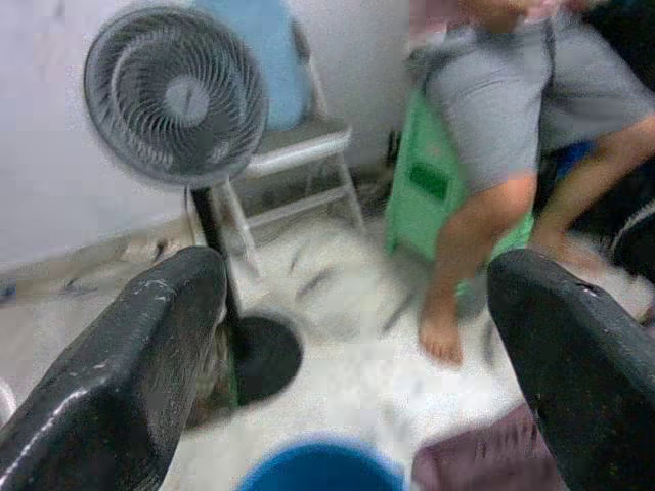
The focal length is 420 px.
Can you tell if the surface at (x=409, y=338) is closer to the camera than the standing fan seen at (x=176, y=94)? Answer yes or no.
No
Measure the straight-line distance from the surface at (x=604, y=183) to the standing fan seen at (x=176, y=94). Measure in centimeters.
Approx. 100.8 cm
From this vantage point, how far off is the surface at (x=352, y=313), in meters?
Approx. 1.167 m
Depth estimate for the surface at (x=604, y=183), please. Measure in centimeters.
Approx. 103.5 cm
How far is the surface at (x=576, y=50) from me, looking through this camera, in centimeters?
Approx. 90.5 cm
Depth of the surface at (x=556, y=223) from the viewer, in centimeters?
Approx. 116.1 cm
